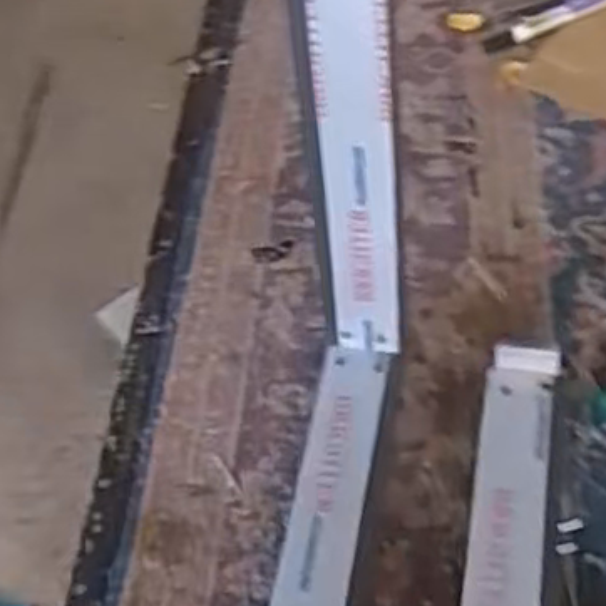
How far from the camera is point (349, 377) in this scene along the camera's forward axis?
27.23 inches

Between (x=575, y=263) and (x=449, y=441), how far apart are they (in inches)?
6.69

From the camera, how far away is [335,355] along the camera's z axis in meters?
0.704

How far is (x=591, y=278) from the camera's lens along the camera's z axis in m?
0.756

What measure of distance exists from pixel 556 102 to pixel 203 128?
0.299 metres

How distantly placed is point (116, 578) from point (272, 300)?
219 mm

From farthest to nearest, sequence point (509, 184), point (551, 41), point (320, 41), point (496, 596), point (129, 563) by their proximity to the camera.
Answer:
point (551, 41) → point (509, 184) → point (129, 563) → point (496, 596) → point (320, 41)

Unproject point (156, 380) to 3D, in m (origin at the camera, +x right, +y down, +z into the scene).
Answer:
(-0.097, 0.051, 0.740)

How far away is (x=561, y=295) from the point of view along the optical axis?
0.745 metres

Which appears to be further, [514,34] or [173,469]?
[514,34]

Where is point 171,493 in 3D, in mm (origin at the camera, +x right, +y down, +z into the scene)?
(-79, 115, 686)

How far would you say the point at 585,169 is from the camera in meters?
0.825

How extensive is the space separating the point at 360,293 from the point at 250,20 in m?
0.391

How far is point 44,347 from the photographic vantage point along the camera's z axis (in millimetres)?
1770

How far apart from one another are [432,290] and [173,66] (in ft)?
4.968

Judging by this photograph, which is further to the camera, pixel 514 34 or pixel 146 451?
pixel 514 34

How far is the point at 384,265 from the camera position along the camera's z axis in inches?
25.26

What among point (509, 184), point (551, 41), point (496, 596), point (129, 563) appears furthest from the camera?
point (551, 41)

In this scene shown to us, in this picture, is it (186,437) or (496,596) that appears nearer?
(496,596)

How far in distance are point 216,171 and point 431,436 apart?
0.289 m

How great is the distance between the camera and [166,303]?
0.779m

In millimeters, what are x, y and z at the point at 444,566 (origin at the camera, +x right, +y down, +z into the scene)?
(82, 151, 640)

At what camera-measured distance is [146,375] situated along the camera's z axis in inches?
29.26
